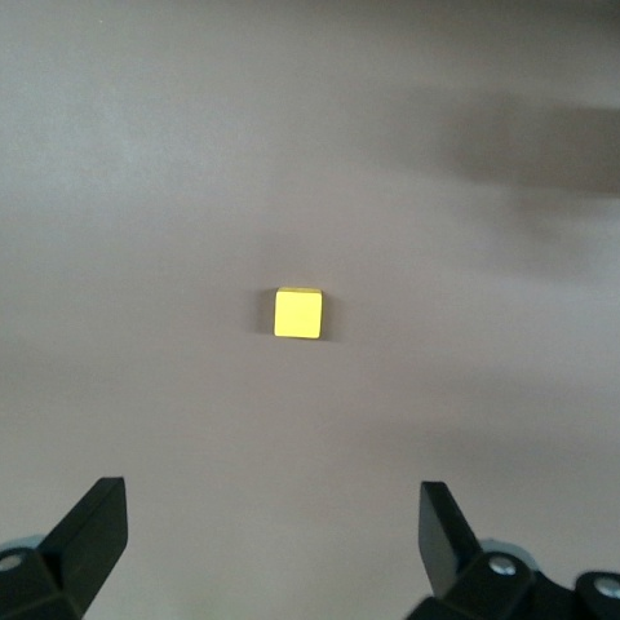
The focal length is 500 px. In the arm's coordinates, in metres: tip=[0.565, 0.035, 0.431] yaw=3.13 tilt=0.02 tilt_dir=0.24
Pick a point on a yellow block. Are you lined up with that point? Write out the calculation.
Yellow block: pixel (297, 304)
Spot straight below the gripper: (303, 324)
Offset right in the image ≈ -0.006 m
Offset up in the image ≈ 0.022 m
Image right, in the arm's axes = (cos(yaw), sin(yaw)) = (cos(3.13), sin(3.13)) = (-1.000, 0.012)
Image up, in the arm's axes = (-sin(yaw), cos(yaw)) = (-0.012, -1.000)
Move = offset right × image right + offset up × image up = -0.006 × (-1.000, 0.012) + 0.022 × (-0.012, -1.000) = (0.006, -0.022) m
Target = tip + move = (0.565, 0.035) + (0.006, -0.022) = (0.571, 0.013) m
Length of the move = √(0.006² + (-0.022)²) = 0.023 m
Lined up (within 0.02 m)? 0.023 ≥ 0.02, so no
